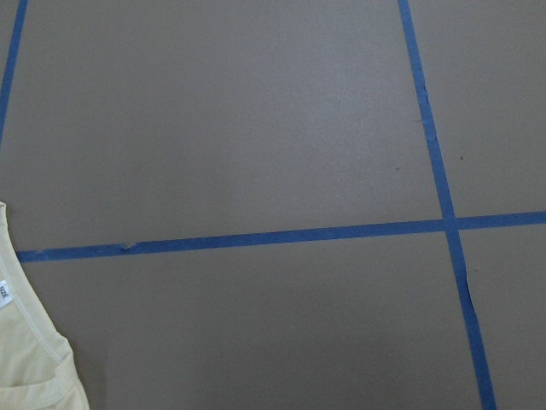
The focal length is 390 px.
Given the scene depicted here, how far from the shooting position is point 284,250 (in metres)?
0.32

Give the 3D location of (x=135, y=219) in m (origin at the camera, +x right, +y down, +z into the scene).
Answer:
(-0.117, 0.013, 0.334)

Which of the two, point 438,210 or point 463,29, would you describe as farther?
point 463,29

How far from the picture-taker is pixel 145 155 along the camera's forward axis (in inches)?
13.94

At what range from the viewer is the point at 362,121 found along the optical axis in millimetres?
354

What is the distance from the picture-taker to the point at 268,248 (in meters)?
0.32

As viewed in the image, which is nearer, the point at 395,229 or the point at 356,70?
the point at 395,229

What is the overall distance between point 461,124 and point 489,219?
8.8cm

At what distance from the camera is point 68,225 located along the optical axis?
0.33m

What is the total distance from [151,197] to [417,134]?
23.8cm

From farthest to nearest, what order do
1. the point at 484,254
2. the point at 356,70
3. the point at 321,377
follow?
the point at 356,70
the point at 484,254
the point at 321,377

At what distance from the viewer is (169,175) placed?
346 mm

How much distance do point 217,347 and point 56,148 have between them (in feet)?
0.76

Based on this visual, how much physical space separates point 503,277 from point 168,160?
0.953ft

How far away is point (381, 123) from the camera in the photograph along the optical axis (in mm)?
352

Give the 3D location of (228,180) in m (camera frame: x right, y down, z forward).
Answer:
(-0.040, -0.020, 0.342)

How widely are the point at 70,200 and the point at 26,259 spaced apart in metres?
0.06

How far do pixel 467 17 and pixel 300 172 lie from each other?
234 millimetres

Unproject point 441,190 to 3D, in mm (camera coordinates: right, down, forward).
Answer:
(139, -11, 328)

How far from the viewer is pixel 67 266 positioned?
12.65 inches

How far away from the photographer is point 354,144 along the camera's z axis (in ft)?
1.14

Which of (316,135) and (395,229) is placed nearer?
(395,229)

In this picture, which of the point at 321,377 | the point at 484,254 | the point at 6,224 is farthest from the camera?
the point at 6,224
